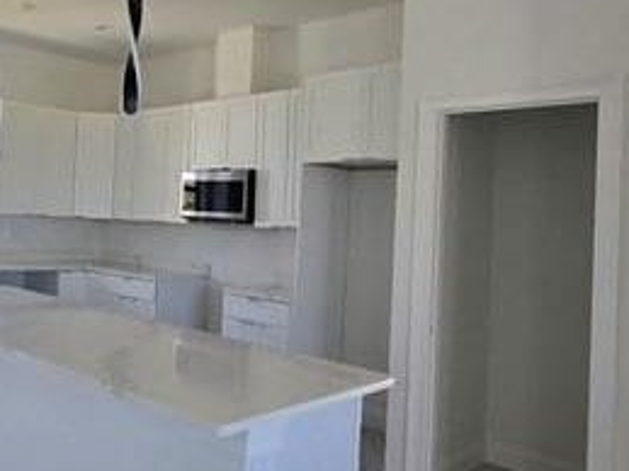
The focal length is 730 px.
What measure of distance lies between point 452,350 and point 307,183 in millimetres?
1484

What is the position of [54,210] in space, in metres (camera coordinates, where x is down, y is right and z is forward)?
(-0.23, -2.37, 6.31)

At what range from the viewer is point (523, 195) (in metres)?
4.64

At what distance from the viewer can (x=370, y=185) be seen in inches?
209

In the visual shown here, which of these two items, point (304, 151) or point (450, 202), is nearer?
point (450, 202)

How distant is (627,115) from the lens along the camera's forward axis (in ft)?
10.6

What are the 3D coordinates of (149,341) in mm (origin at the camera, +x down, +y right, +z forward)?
(415, -659, 2831)

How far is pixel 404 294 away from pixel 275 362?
1350 millimetres

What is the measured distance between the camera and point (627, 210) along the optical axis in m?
3.26

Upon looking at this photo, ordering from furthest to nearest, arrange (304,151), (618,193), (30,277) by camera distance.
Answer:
(30,277)
(304,151)
(618,193)

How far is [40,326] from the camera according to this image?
2.93m

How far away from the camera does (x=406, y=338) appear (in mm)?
3824

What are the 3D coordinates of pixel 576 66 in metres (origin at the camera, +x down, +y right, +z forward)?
(-0.75, 1.12, 3.36)

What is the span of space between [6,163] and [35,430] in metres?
3.71

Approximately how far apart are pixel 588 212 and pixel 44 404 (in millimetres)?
3225

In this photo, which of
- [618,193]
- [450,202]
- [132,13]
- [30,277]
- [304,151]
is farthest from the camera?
[30,277]

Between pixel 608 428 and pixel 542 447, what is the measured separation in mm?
1421

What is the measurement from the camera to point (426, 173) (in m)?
3.76

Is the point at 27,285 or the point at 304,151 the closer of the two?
the point at 304,151

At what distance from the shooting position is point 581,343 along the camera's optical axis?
455cm

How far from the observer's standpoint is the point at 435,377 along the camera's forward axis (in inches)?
151

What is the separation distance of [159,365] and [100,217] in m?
4.31

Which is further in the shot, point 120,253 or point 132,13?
point 120,253
